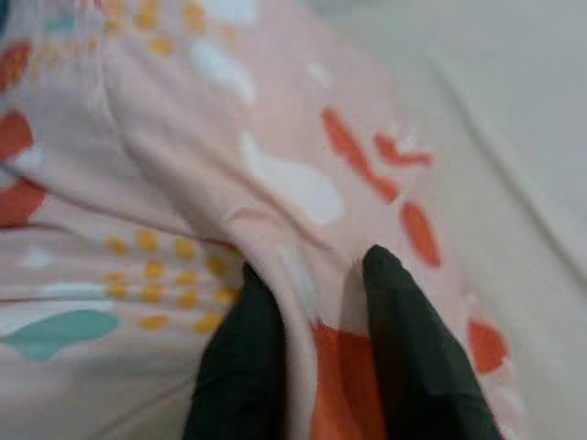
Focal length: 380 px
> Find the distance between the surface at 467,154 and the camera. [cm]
39 centimeters.
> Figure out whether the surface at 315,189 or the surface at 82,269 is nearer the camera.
The surface at 82,269.
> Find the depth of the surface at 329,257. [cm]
11 centimeters.
